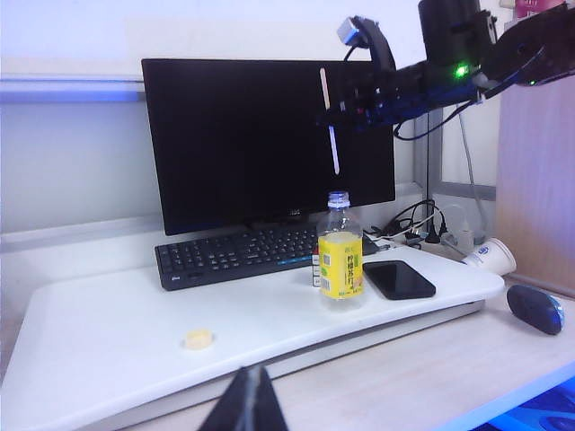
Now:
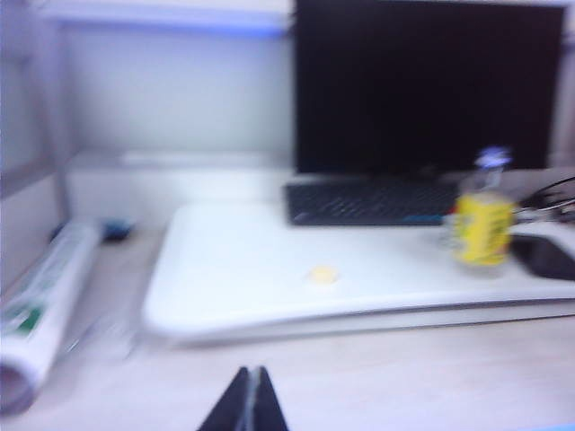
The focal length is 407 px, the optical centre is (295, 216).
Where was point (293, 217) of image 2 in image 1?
[168, 280]
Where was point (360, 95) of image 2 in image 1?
[220, 152]
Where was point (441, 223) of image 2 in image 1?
[312, 261]
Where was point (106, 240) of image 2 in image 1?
out of view
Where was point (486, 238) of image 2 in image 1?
[345, 273]
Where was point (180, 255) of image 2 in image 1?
[36, 347]
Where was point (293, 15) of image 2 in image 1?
[143, 82]
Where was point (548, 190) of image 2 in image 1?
[401, 216]
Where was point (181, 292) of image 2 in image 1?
[36, 390]
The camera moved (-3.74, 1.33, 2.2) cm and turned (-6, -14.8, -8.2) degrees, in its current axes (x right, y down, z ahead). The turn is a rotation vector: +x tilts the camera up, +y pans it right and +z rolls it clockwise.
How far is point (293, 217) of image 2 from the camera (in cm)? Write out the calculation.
Same point in image 1: (168, 280)
Lens distortion: small
Corrected for the turn = (168, 280) rotated by (6, 14.8, 8.2) degrees = (273, 224)
Disparity in x = 273 - 293 = -20 px
Pixels from centre = 273 - 295 = -22 px
Depth = (focal length * move right - pixels from centre * move ahead) / disparity = (407 * (-3.74) - (-22) * 2.2) / (-20) = (-1522.18 - (-48.4)) / (-20) = -1473.78 / (-20) = 73.7 cm
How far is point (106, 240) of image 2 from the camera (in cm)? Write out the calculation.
Same point in image 1: out of view, so can't triangulate
Depth: about 79.6 cm
